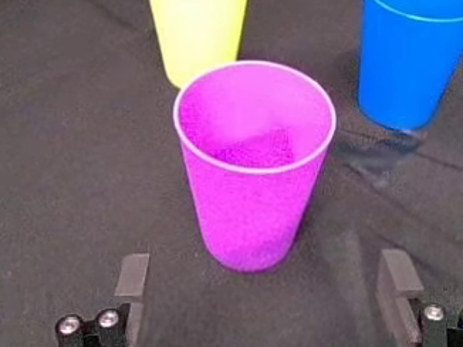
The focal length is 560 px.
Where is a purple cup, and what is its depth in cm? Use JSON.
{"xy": [254, 123], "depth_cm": 26.1}
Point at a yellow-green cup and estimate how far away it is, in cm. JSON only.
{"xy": [203, 17], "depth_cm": 30.5}
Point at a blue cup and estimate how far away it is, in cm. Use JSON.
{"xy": [409, 60], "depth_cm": 29.1}
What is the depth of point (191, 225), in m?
0.277
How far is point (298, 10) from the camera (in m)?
0.424
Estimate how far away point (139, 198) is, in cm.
28.8
